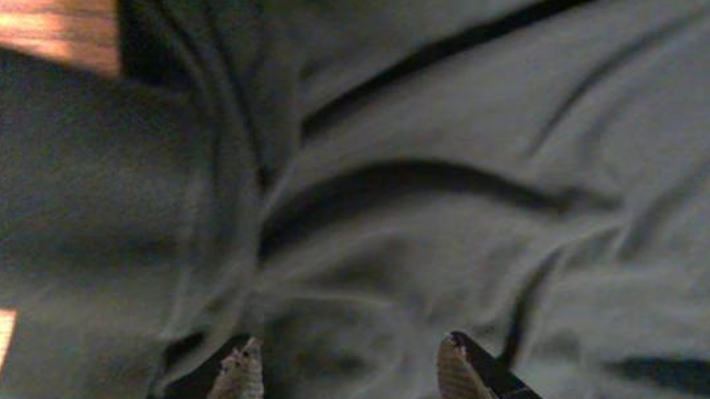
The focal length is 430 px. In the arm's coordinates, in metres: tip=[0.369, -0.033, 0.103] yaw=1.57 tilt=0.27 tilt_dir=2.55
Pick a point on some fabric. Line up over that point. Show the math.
Fabric: at (395, 156)
Spot straight below the gripper: (311, 222)
Offset right in the picture ≈ 0.041 m
Offset up in the picture ≈ 0.030 m
Picture right, in the arm's axes = (cos(yaw), sin(yaw)) = (cos(1.57), sin(1.57)) = (0.001, 1.000)
Picture up, in the arm's axes = (-sin(yaw), cos(yaw)) = (-1.000, 0.001)
Move = offset right * picture right + offset up * picture up = 0.041 * (0.001, 1.000) + 0.030 * (-1.000, 0.001) = (-0.030, 0.041) m
New position = tip + move = (0.369, -0.033) + (-0.030, 0.041) = (0.339, 0.008) m
Length of the move = sqrt((-0.030)^2 + 0.041^2) = 0.051 m
Lined up to begin with (within 0.02 m)? 0.051 >= 0.02, so no
